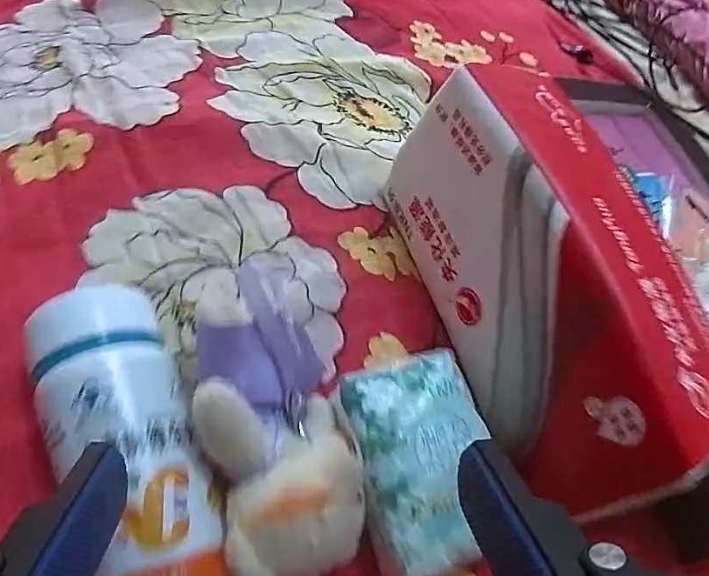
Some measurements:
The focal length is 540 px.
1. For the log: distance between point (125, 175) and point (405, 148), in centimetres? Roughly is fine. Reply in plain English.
That's roughly 13 cm.
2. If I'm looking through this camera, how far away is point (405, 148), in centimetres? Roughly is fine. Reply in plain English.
24 cm or so.
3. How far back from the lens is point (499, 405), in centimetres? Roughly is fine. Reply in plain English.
I'd estimate 21 cm.
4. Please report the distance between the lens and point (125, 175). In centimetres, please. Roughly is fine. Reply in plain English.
Somewhere near 23 cm.
